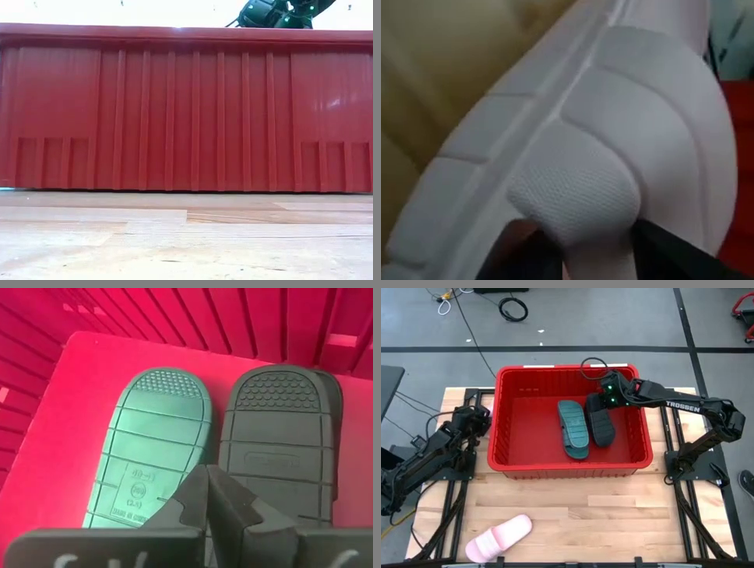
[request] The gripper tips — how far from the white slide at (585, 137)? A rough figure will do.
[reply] 3 cm, roughly.
